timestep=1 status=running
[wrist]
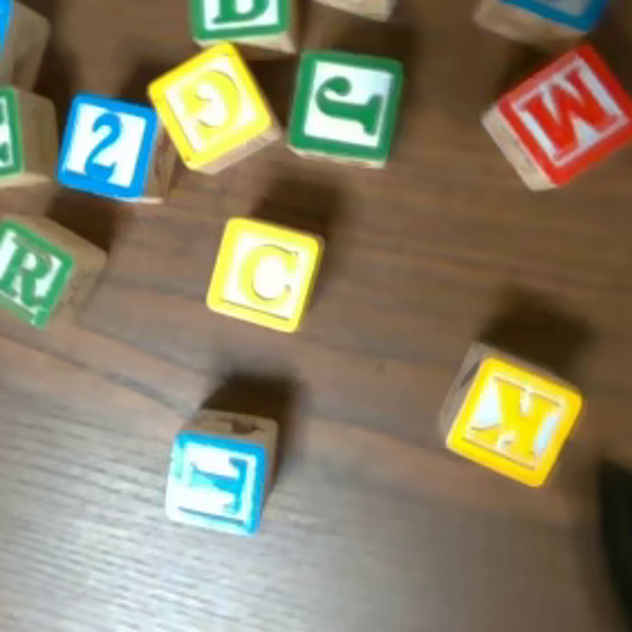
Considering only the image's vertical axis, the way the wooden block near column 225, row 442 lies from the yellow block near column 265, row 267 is down.
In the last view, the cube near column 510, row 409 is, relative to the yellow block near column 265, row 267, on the right.
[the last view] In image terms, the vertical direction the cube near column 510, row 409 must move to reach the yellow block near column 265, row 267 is up.
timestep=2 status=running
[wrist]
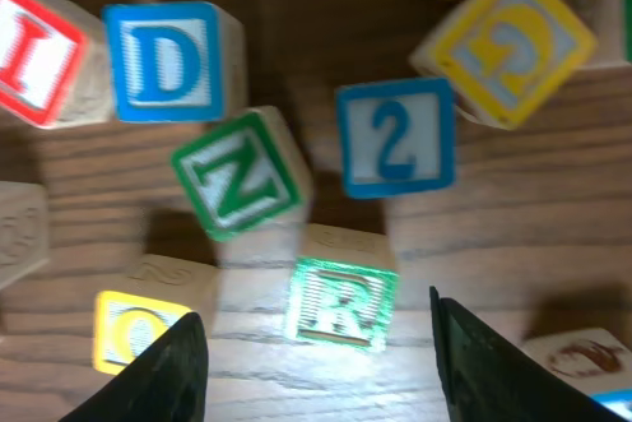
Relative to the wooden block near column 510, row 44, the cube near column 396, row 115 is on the left in the image.
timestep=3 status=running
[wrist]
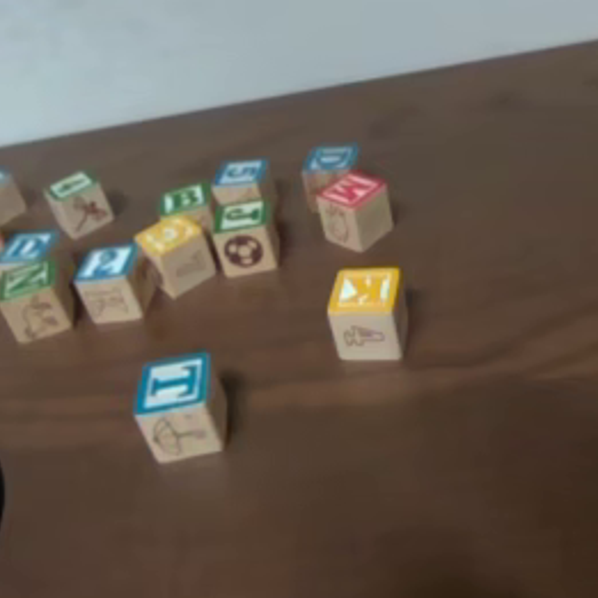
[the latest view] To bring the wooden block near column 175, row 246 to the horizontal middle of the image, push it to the right.
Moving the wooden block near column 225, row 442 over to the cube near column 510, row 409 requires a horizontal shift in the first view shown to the right.
